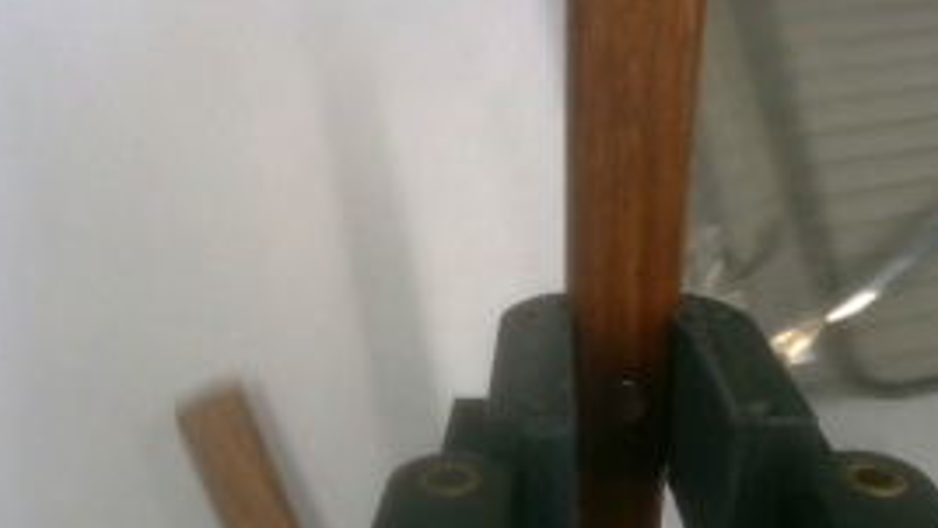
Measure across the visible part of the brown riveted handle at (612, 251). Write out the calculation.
Physical size ≈ 1.2 cm
Endpoints: (570, 250), (682, 255)
Apparent size = √((682 - 570)² + (255 - 250)²) = 112 px
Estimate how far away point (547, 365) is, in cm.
8.2
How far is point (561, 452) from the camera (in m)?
0.070
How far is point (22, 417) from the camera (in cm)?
18.9
